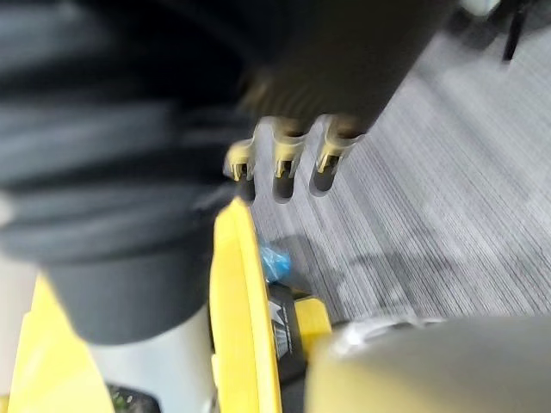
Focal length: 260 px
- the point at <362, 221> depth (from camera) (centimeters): 61.8
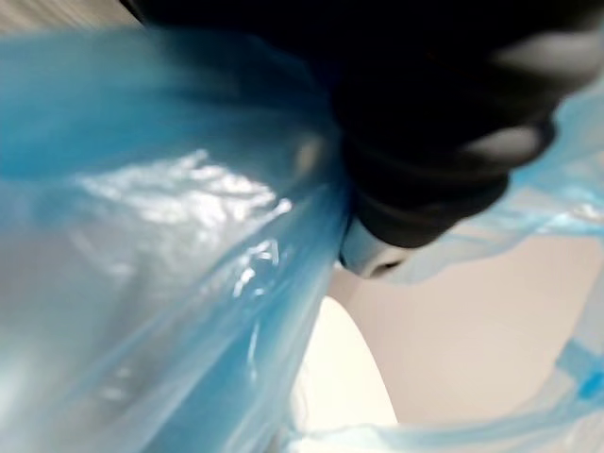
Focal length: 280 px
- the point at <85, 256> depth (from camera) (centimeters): 9.8
